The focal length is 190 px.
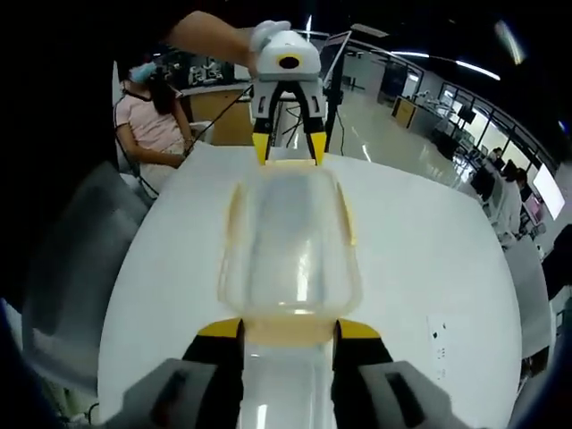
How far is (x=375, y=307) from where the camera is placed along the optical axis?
0.837 ft

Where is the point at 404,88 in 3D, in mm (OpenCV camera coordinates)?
(3446, -4166, 3529)

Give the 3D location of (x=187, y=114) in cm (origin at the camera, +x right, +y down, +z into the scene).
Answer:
(-102.8, -119.0, 146.7)

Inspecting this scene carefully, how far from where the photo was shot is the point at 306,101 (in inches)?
7.90

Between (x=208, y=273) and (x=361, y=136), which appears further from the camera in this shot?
(x=361, y=136)

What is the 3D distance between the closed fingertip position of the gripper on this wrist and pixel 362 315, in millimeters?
173

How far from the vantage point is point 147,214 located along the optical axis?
1.077ft

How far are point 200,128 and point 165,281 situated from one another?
0.930 meters

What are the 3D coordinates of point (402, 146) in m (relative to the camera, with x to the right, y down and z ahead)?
(2.075, -1.517, 2.678)

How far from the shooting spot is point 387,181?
1.531 feet

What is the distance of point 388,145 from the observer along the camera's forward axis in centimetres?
255.8

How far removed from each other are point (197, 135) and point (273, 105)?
35.11 inches

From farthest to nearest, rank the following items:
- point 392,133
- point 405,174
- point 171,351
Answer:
point 392,133, point 405,174, point 171,351

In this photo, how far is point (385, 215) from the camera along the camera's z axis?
0.381 m

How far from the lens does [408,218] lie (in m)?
0.386

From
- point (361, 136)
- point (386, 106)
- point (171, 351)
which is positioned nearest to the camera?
point (171, 351)

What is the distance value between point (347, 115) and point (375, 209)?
3736 millimetres

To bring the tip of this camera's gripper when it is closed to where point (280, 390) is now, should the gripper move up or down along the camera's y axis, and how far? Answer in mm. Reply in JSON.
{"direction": "down", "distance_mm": 150}

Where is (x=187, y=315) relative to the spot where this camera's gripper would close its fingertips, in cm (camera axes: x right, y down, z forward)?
(-15.6, 6.7, 9.7)

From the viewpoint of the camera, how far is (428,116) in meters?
2.919

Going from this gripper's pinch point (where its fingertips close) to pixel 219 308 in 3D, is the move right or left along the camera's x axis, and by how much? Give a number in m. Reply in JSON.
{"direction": "left", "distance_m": 0.107}

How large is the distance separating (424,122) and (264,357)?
5.217 meters

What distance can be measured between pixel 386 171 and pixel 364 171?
9.4 cm

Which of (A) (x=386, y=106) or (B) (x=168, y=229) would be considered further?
(A) (x=386, y=106)

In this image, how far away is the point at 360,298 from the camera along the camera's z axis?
26.2 centimetres

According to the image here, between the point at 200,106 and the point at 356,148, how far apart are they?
197.5 centimetres

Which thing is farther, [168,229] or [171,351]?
[168,229]
